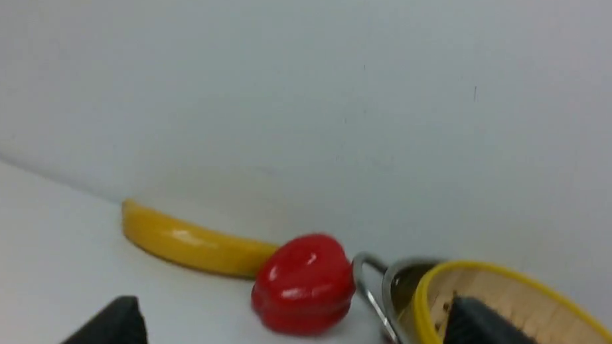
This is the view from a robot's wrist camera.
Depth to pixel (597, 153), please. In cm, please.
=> approx. 57.0 cm
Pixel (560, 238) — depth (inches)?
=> approx. 23.7 in
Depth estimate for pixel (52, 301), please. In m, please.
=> approx. 0.396 m
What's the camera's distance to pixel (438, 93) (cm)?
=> approx. 53.9 cm
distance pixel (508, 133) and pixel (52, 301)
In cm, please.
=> approx. 41.0 cm
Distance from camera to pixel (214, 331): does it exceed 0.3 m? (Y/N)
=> Y
